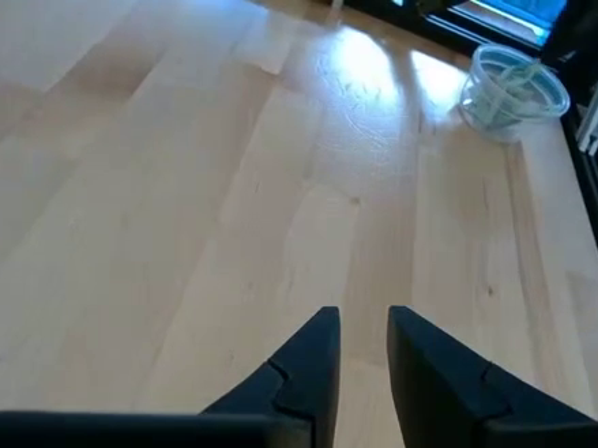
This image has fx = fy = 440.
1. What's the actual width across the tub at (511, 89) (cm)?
Around 10.0 cm across.
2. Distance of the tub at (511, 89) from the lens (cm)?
Roughly 45.2 cm.
